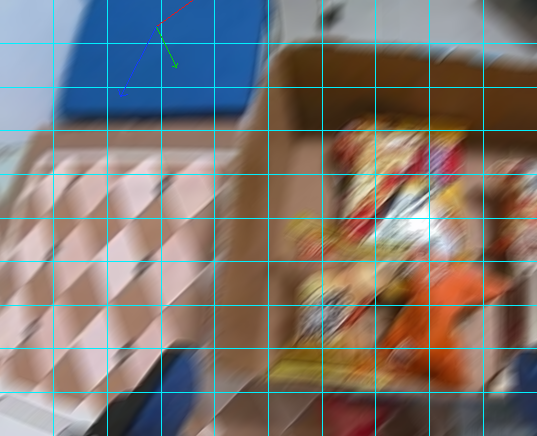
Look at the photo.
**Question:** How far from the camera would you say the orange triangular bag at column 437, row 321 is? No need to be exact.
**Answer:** about 270mm

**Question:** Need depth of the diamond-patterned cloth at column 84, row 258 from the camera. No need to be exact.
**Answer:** about 388mm

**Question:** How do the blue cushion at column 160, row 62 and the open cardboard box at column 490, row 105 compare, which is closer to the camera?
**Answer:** the open cardboard box

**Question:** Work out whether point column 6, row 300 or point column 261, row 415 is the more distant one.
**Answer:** point column 6, row 300

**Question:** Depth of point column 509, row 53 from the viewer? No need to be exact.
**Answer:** about 1399mm

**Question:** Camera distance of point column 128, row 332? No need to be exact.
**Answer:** about 345mm

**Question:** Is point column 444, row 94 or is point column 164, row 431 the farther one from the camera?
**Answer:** point column 444, row 94

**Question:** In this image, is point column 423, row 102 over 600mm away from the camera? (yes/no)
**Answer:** no

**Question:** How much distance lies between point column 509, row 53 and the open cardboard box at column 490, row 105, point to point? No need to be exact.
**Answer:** about 1403mm

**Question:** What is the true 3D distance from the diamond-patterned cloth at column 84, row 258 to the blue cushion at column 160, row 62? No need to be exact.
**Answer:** about 574mm

